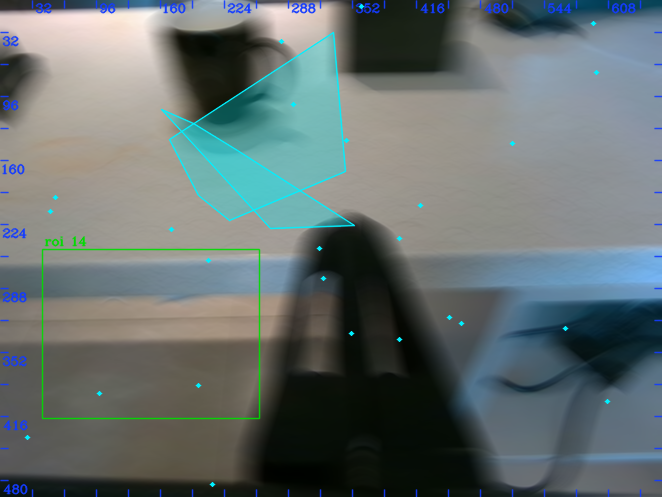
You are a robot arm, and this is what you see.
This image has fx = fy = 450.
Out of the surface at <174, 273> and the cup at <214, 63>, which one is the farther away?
Farther: the cup at <214, 63>
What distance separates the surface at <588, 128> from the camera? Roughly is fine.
Somewhere near 40 cm.
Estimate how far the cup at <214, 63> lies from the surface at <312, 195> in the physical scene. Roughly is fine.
~15 cm
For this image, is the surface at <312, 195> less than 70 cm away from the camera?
Yes
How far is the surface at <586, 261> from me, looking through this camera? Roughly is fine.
31 cm.
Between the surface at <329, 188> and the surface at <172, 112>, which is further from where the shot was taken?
I'd go with the surface at <172, 112>.
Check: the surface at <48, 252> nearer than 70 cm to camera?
Yes
